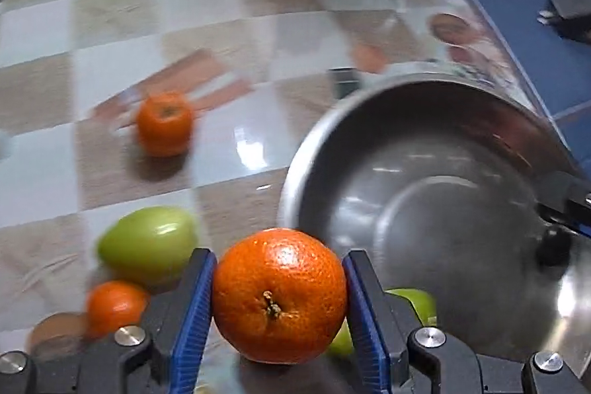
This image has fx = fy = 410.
If the camera pans right, does the small orange at (166, 115) leave the frame later or earlier than whatever is at the centre right now?
Earlier.
Is pulling the small orange at (166, 115) to the right in the photo a way to move it away from the green apple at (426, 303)?
No.
Measuring distance in pixels from the image's bottom edge, which of the small orange at (166, 115) or the green apple is closer?
The green apple.
An instruction says 'move ___ from the larger green fruit at (147, 246) to reach the green apple' in the camera's view. Which word would make it wrong, left or right?
Left.
